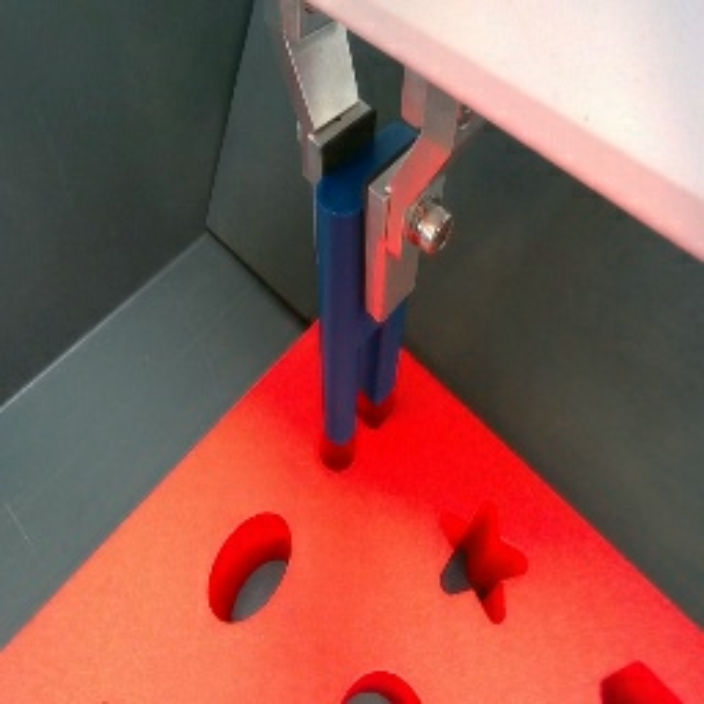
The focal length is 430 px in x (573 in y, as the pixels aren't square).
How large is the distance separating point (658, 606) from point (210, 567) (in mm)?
181

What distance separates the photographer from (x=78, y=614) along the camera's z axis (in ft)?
0.528

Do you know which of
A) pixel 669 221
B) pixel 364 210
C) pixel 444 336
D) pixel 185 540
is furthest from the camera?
pixel 444 336

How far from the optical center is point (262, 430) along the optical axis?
200 mm

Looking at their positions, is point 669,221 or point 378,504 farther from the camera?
point 378,504

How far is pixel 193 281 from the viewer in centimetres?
30.7

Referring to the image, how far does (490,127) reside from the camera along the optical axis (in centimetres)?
22.8

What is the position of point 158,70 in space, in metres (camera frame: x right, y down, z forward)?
(-0.116, -0.132, 0.265)

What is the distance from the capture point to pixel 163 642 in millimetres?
158

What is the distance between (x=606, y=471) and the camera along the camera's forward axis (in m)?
0.211

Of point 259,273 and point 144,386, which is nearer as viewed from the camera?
point 144,386

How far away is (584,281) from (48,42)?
28.7 cm

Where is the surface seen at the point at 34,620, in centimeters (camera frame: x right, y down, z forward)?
(-11.6, 7.6, 16.0)

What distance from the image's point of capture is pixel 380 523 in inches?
7.19

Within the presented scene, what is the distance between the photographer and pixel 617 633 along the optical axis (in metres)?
0.166

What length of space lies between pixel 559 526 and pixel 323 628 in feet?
0.348

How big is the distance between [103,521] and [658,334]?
0.939ft

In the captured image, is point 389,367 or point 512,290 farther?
point 512,290

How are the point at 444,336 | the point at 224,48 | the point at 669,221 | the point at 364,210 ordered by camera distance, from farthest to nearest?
the point at 224,48
the point at 444,336
the point at 364,210
the point at 669,221

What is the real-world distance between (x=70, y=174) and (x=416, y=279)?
207mm

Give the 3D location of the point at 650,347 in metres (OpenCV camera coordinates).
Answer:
(0.144, -0.001, 0.200)

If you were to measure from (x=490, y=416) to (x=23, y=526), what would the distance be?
0.833ft

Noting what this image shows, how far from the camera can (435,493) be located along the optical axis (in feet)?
0.622
